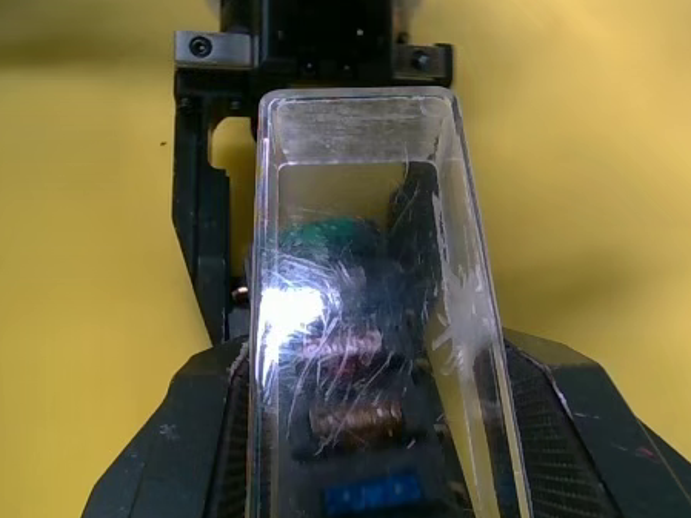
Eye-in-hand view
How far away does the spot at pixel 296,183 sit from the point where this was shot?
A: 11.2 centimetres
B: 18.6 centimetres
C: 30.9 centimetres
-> A
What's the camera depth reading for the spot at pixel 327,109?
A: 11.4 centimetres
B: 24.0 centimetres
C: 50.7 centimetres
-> A
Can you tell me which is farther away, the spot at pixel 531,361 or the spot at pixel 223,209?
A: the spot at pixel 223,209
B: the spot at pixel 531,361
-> A
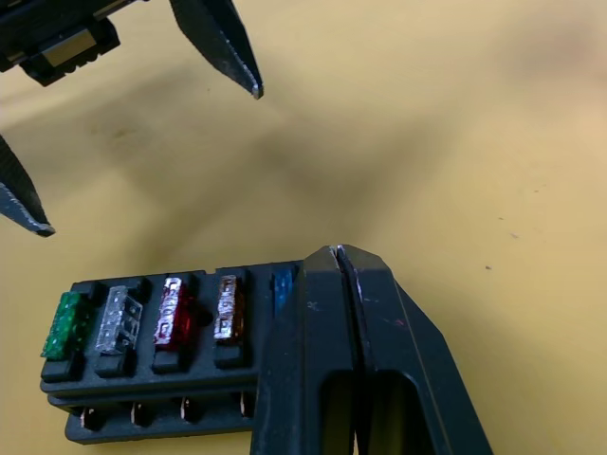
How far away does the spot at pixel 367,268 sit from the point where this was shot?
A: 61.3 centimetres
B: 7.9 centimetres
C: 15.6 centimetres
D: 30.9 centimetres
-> B
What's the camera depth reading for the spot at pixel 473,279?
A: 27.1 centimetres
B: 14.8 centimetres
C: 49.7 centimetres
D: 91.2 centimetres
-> B
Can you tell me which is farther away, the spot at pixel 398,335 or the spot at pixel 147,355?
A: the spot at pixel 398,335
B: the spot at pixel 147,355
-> B
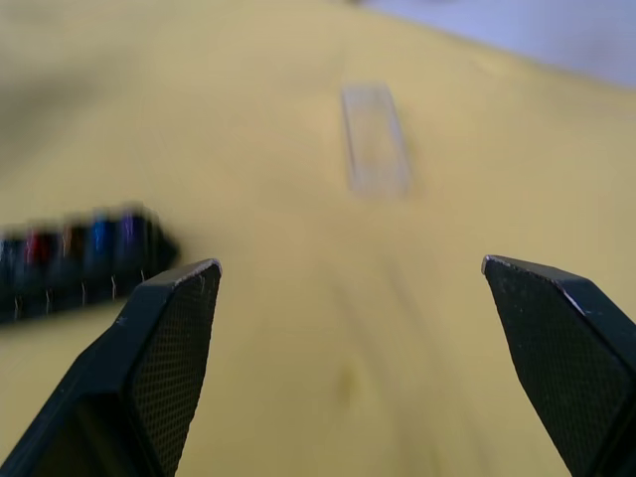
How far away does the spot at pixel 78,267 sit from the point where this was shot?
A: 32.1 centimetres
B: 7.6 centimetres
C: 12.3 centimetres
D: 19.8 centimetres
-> D
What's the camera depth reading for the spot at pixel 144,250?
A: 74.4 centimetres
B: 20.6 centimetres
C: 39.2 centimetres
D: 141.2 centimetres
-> B
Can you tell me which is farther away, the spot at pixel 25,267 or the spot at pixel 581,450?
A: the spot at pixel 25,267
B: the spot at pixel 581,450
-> A
